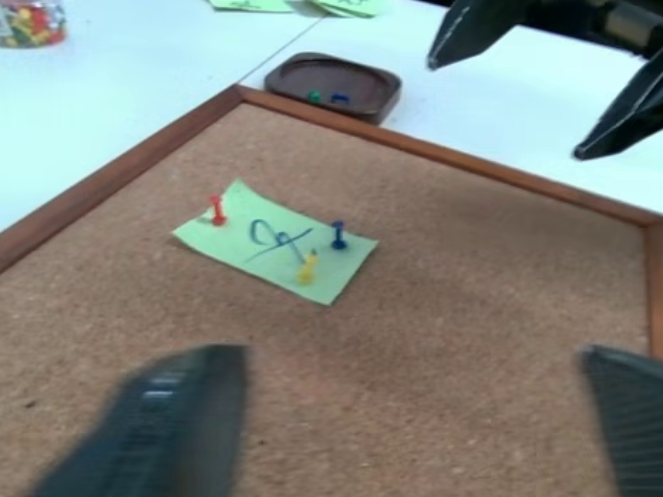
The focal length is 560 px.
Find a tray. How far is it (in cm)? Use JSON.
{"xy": [333, 87], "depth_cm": 40.1}
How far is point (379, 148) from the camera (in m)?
0.344
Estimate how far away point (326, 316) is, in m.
0.234
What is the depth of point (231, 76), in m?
0.411
